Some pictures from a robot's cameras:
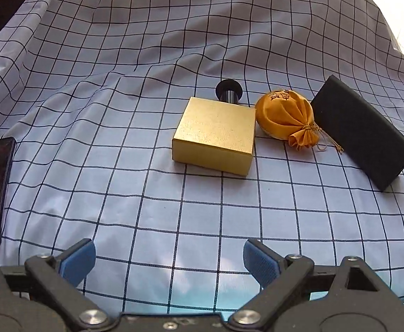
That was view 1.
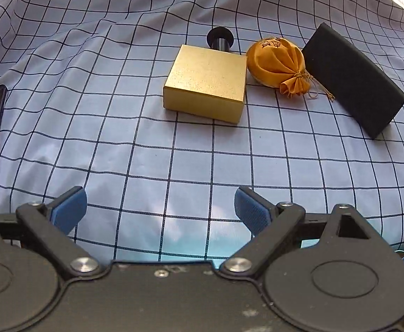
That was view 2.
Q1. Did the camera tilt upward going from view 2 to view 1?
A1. yes

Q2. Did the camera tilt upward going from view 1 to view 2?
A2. no

